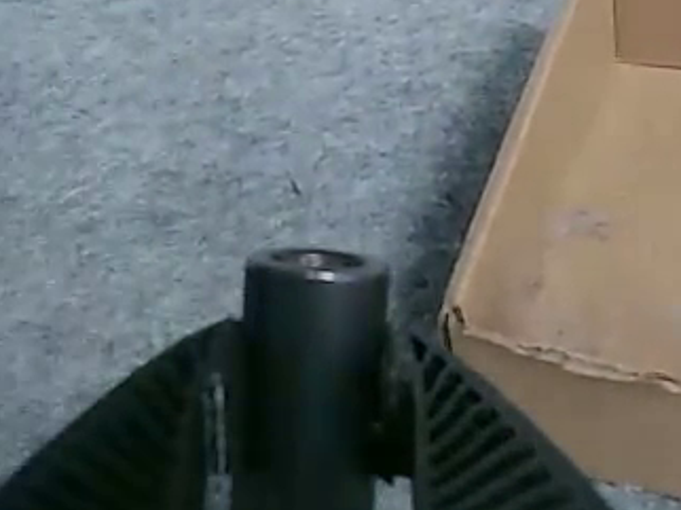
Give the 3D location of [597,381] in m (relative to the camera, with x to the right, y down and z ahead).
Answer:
(0.049, 0.024, 0.185)

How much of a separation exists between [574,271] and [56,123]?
19.5 centimetres

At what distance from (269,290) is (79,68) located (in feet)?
0.900

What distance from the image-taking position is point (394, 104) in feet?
1.046

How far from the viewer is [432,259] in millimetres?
268

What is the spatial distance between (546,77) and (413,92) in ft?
0.290

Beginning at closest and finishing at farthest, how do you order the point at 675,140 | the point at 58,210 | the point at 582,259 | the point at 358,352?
1. the point at 358,352
2. the point at 582,259
3. the point at 675,140
4. the point at 58,210

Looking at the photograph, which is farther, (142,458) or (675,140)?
(675,140)

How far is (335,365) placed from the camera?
0.121m

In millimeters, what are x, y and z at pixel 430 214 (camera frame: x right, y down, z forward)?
(27, -12, 281)

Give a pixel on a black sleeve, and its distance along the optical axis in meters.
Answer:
(309, 403), 0.122 meters

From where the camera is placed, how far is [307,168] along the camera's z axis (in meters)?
0.303

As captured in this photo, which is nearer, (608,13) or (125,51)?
(608,13)

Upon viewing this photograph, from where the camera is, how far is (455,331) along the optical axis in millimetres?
194

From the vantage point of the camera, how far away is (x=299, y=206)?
0.292 metres

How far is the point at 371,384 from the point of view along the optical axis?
0.125 meters

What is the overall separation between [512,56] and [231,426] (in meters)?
0.236

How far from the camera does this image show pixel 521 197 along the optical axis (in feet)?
0.745
